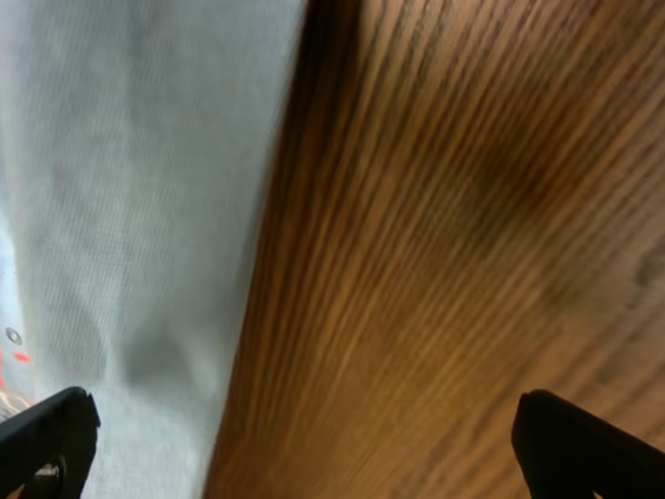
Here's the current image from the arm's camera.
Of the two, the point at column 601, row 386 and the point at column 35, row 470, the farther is the point at column 601, row 386.
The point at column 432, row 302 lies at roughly 0.138 metres from the camera.
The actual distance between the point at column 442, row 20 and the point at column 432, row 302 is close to 0.077 metres.
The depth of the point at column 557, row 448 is 0.083 metres.
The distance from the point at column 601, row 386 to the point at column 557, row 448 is 0.062 metres.
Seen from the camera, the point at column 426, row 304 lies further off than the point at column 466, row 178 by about 0.026 metres.
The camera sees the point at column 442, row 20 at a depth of 0.096 metres.
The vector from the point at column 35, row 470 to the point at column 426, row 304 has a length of 0.105 metres.
